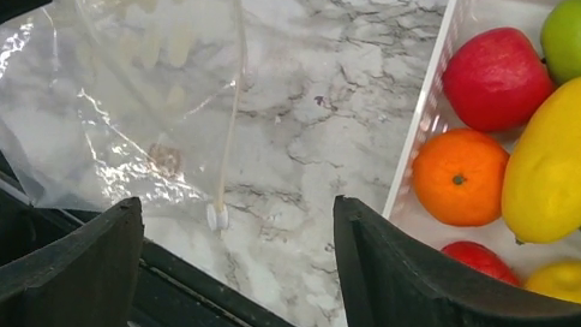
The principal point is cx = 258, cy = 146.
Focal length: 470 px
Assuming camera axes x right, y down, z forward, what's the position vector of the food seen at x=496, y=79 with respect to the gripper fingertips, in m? (0.174, -0.066, 0.180)
